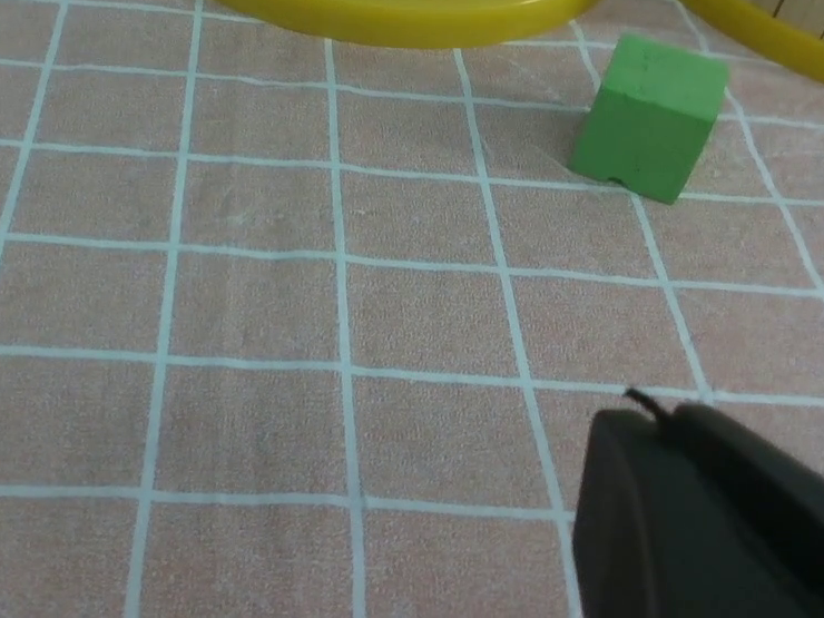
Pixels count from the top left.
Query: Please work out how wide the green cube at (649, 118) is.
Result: 1.4 inches.
